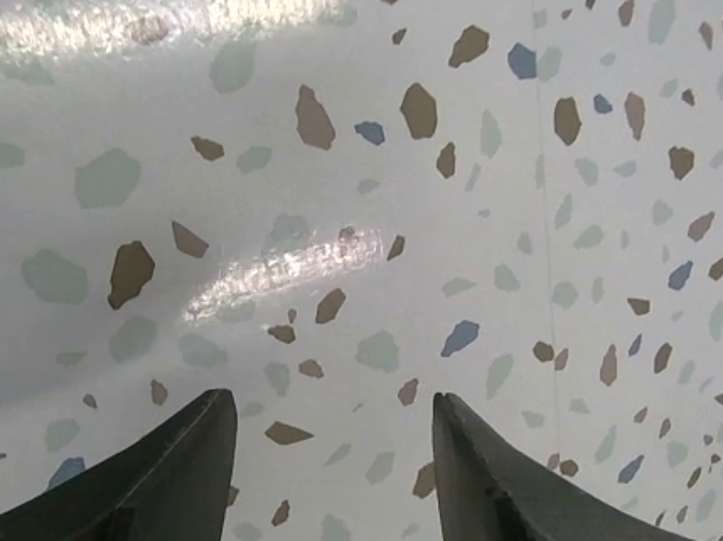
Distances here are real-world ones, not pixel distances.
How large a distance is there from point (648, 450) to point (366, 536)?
0.555ft

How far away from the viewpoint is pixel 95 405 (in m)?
0.195

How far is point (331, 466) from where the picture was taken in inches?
9.48

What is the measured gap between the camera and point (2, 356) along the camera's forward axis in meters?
0.180

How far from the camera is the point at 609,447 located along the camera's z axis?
1.050 ft

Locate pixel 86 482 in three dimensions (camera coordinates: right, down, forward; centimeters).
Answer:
(-3.8, 3.0, 9.1)

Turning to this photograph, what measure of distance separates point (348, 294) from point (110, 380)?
0.082 metres

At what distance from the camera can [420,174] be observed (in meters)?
0.235

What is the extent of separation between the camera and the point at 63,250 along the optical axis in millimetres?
183

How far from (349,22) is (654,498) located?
0.295 m

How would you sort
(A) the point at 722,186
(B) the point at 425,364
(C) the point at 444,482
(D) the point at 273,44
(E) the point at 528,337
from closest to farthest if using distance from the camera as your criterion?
(C) the point at 444,482 → (D) the point at 273,44 → (B) the point at 425,364 → (E) the point at 528,337 → (A) the point at 722,186

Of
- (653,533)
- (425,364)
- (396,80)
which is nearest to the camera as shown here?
(653,533)

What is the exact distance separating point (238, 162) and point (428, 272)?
0.273 feet

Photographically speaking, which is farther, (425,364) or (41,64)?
(425,364)

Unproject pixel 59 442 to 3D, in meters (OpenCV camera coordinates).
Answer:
(-0.089, 0.051, 0.192)

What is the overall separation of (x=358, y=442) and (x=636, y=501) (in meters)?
0.186

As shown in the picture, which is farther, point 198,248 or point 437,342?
point 437,342

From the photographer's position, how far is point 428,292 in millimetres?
247

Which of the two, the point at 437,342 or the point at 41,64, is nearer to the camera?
the point at 41,64

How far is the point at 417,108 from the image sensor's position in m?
0.229

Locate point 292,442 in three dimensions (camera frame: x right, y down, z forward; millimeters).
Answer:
(-24, 61, 230)

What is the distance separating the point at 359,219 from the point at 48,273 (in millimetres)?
99

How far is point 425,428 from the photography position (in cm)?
25.9
